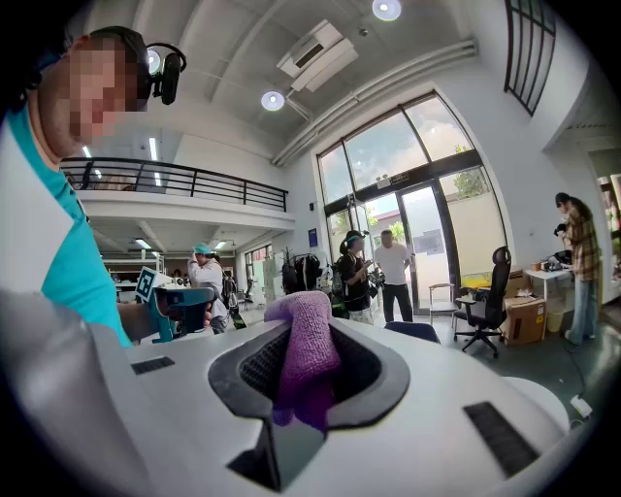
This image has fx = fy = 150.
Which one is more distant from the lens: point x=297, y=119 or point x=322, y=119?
point x=297, y=119
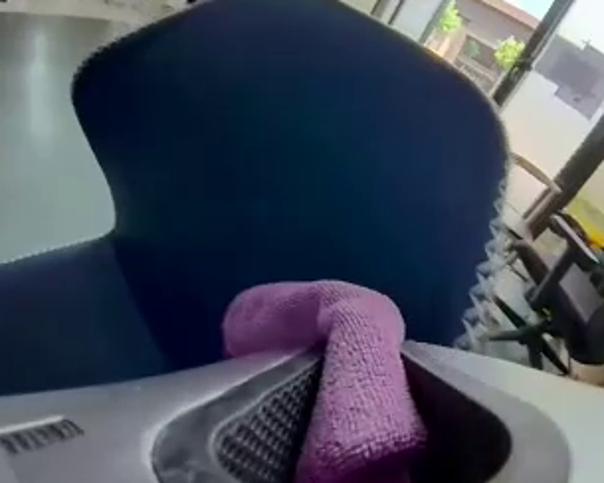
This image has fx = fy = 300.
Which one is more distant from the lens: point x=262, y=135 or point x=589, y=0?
point x=589, y=0
